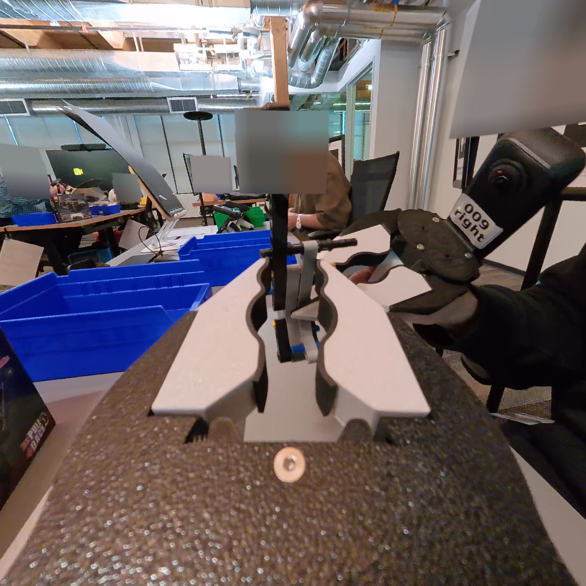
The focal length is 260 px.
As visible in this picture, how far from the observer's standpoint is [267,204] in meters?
2.729

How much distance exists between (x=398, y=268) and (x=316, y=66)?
501.8cm

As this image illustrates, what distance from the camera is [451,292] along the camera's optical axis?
0.619 feet

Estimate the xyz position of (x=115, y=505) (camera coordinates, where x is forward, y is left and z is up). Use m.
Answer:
(0.045, 0.031, -0.037)

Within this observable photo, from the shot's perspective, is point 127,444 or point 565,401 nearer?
point 127,444

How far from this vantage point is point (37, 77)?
13.791ft

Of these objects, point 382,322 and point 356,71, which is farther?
point 356,71

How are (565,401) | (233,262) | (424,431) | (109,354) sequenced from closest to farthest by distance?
(424,431) < (565,401) < (109,354) < (233,262)

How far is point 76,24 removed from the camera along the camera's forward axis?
3.237m

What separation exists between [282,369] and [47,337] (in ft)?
0.998

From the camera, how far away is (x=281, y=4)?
2.625 m

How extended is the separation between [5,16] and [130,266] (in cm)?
407.0

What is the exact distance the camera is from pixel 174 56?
4307 mm

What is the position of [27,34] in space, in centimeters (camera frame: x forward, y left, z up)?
(382.9, 406.0, 395.2)

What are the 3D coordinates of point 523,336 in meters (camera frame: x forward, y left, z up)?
(0.290, -0.257, -0.048)

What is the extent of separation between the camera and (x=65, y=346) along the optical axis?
1.102 feet

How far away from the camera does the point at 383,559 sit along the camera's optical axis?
40 mm

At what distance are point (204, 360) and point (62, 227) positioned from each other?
3.565m

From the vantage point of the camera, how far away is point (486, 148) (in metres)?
2.648

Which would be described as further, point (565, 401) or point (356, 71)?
point (356, 71)

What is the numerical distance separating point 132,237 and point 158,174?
3118mm

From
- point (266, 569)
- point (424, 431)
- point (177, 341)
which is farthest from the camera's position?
point (177, 341)

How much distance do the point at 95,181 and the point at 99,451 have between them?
179.85 inches
